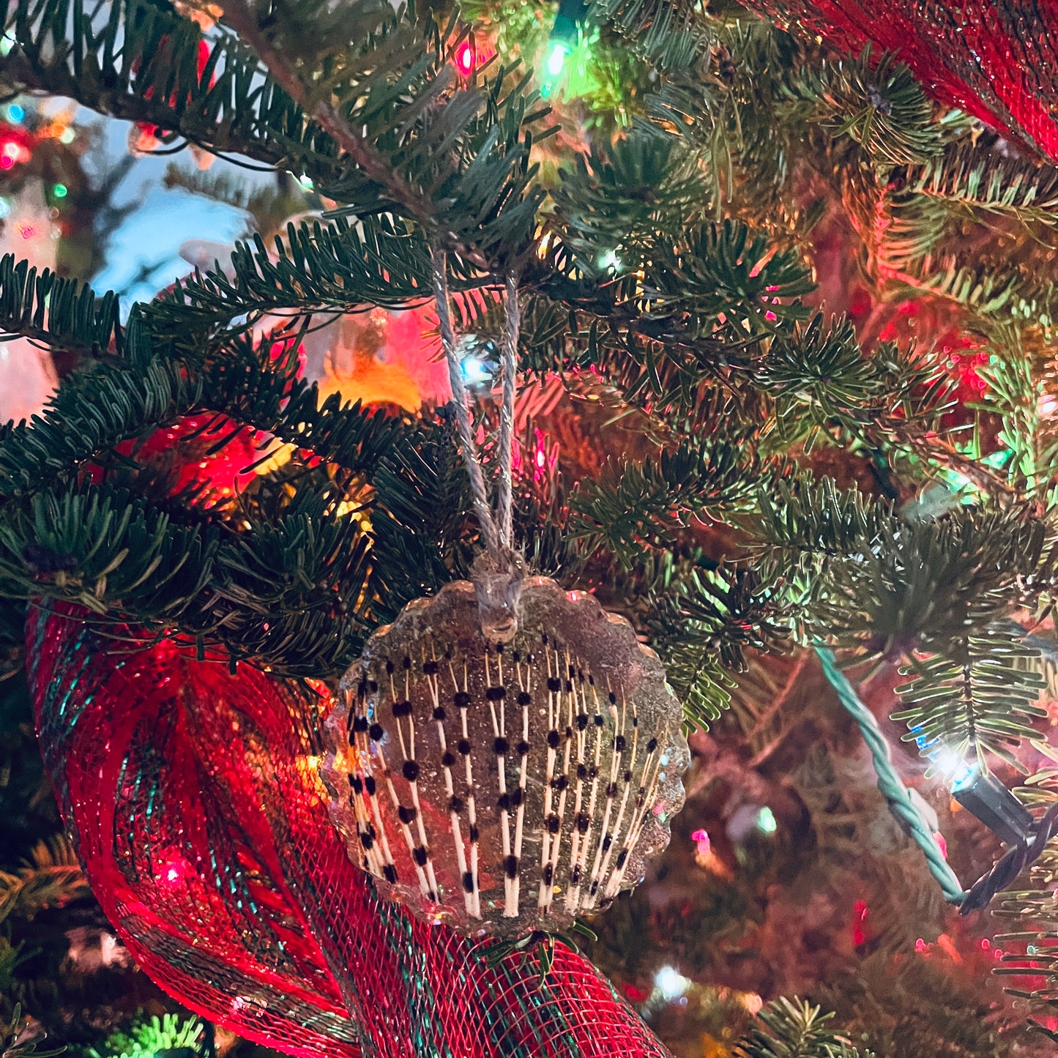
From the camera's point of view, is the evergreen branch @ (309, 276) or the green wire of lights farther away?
the green wire of lights
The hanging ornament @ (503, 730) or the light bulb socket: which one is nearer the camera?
the hanging ornament
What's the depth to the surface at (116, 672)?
26.9 centimetres
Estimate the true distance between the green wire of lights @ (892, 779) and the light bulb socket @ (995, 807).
2.9 centimetres
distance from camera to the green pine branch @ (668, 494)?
27.0 centimetres
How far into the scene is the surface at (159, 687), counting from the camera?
27.8 centimetres
